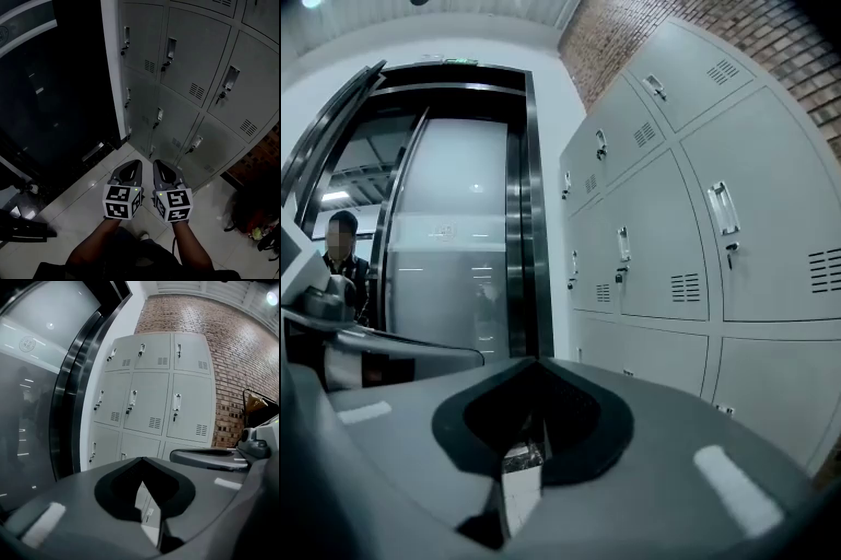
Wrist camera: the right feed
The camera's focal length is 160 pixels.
> camera to pixel 505,332 distance pls
Reply in plain English.
Its depth is about 86.5 centimetres.
> Tell me the distance between pixel 501,247 and pixel 618,211. Reply in plain English.
Estimated: 66.9 centimetres.
> camera to pixel 666,214 distance pls
Reply in plain English.
About 36.4 centimetres.
> Range to pixel 501,247? Reply in plain English.
Depth: 91.0 centimetres.
> Pick the nearer of pixel 618,211 and pixel 456,161. Reply in plain English.
Pixel 618,211 sits closer.
